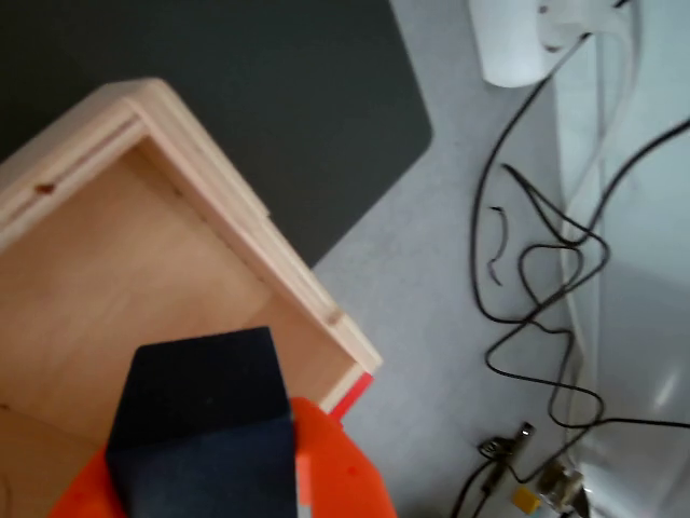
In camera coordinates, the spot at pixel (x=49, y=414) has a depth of 0.197 meters.
